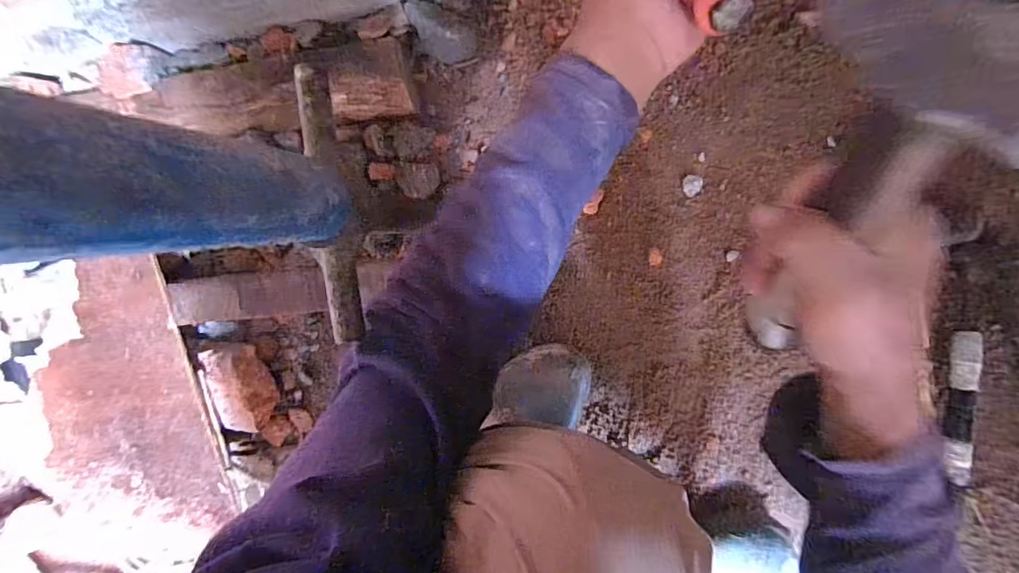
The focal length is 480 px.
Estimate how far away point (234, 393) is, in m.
0.555
